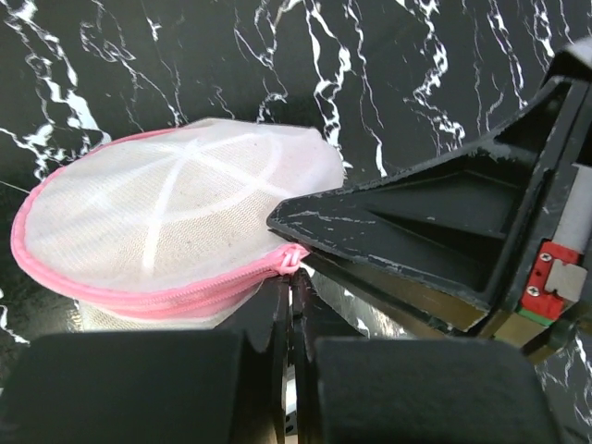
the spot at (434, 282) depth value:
10.6cm
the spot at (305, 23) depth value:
31.0cm
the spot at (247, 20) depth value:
29.5cm
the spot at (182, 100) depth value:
28.0cm
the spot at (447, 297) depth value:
10.2cm
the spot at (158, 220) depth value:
13.7cm
